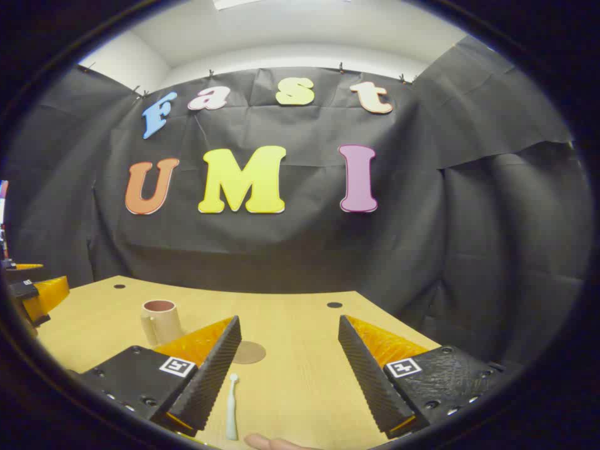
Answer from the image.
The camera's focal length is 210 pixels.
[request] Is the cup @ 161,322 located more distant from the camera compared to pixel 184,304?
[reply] no
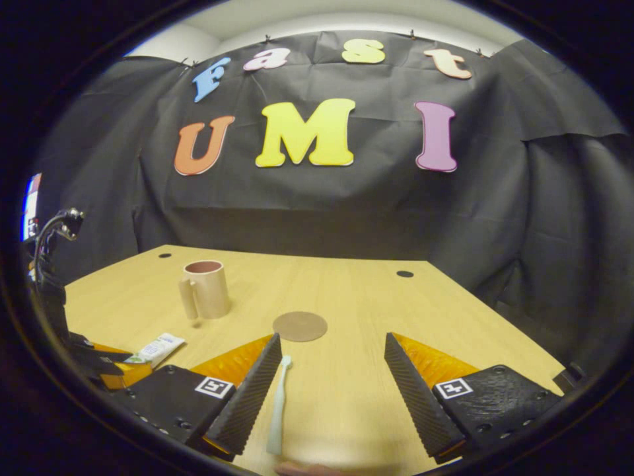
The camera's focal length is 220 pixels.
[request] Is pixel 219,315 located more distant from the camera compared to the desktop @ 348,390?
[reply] yes
